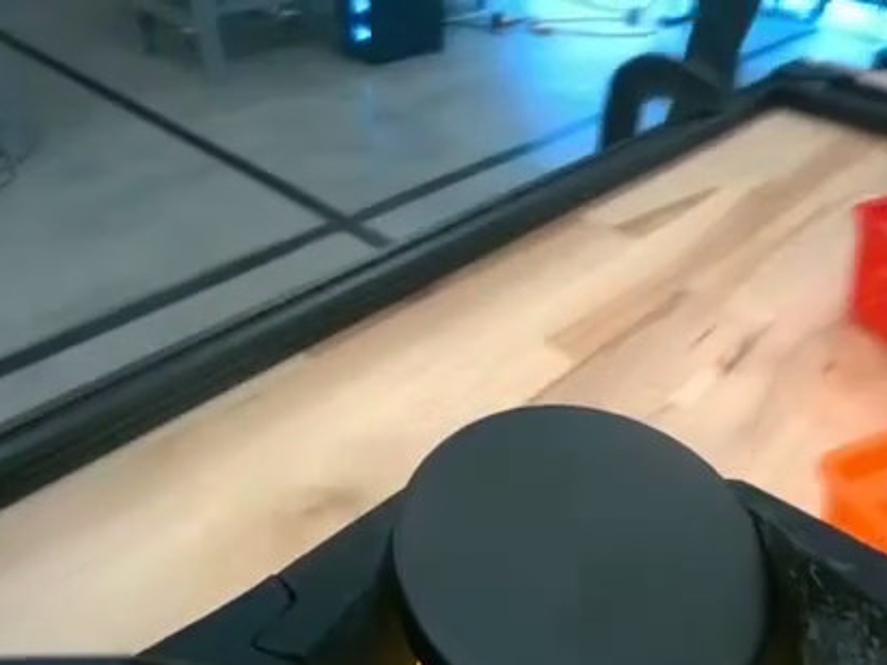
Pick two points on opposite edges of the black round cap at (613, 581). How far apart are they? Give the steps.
Physical size: about 4.2 cm
Edge pixels: (398, 581), (765, 581)
Size in pixels = 765 - 398 = 367 px
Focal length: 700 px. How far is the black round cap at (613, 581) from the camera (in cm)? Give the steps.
Depth = focal length * physical size / size in pixels = 700 * 4.2 / 367 = 8.0 cm
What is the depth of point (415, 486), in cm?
8.7
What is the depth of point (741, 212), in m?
0.452
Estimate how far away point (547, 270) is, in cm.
38.3
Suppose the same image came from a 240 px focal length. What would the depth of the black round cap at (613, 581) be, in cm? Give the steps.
Depth = focal length * physical size / size in pixels = 240 * 4.2 / 367 = 2.7 cm
